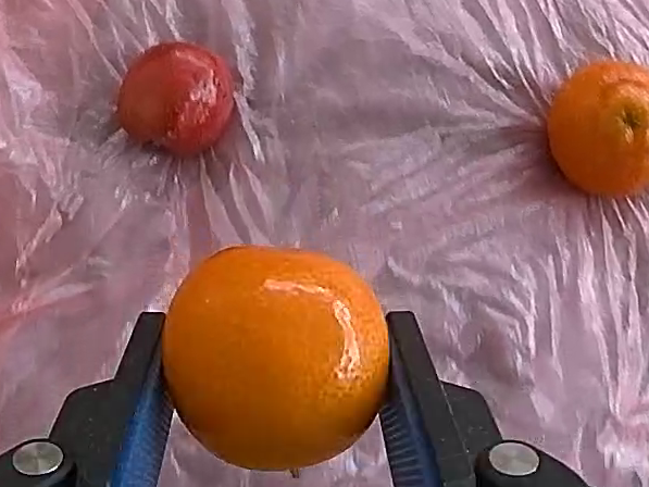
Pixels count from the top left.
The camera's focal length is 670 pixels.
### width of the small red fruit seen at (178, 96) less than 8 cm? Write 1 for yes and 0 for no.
1

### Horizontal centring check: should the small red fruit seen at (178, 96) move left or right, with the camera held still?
right

